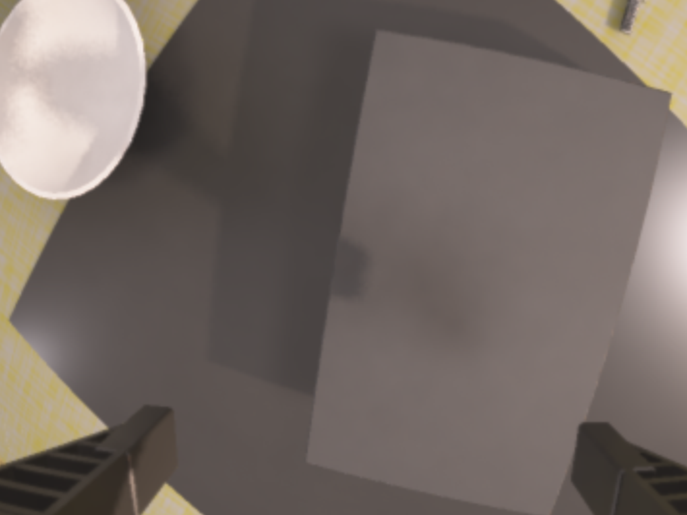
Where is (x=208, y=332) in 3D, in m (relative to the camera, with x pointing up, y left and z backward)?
(-0.039, 0.072, -0.303)

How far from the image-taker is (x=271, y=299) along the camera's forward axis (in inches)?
11.41

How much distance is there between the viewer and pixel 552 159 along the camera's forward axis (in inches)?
7.44

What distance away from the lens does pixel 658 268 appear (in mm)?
240

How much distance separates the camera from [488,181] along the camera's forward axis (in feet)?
0.643

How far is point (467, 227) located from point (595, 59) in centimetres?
10.5

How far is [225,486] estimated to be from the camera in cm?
32.4

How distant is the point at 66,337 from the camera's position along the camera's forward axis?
0.331 m

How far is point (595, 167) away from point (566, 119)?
0.020m

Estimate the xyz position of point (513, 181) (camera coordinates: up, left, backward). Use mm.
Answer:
(27, -58, -194)

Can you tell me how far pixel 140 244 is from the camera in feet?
0.994

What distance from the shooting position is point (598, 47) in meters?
0.227
